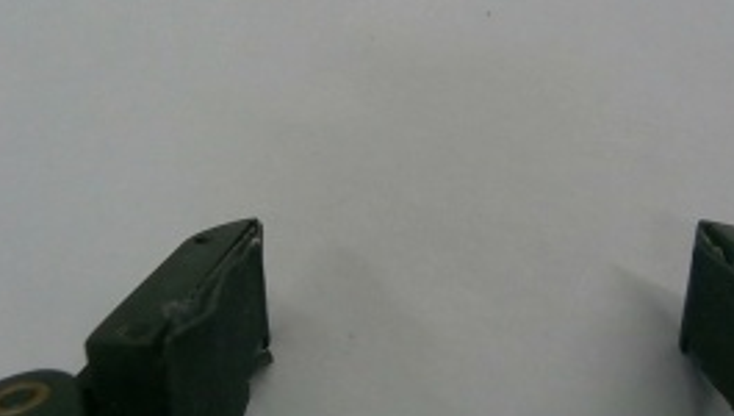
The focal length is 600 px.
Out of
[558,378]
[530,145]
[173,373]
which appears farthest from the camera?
[530,145]

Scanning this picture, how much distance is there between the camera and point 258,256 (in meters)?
0.091

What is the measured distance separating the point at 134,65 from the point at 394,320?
8.7 centimetres

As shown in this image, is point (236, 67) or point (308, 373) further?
point (236, 67)

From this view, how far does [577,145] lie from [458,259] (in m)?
0.039

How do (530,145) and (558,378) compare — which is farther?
(530,145)

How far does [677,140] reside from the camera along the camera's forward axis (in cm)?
12.7

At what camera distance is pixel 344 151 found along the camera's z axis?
0.130 meters

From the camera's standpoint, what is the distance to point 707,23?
5.67 inches

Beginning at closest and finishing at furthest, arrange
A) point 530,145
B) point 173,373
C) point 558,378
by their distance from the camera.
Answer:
1. point 173,373
2. point 558,378
3. point 530,145

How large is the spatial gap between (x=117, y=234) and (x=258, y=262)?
4.7 cm

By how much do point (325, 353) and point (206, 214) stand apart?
38 millimetres

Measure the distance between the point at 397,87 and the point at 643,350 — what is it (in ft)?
0.250

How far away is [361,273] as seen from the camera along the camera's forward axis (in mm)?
116

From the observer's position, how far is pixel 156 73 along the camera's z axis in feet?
0.474

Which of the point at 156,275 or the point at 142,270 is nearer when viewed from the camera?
the point at 156,275

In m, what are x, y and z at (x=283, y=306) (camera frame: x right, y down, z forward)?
(-0.015, 0.018, 0.114)

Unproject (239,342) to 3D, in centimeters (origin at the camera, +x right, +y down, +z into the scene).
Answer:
(-1.7, 1.8, 8.3)

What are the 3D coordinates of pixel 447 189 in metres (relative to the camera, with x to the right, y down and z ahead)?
(0.017, -0.004, 0.124)

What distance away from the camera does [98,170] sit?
0.132 metres

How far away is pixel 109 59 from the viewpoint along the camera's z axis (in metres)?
0.148

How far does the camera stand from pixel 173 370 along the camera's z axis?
66 mm
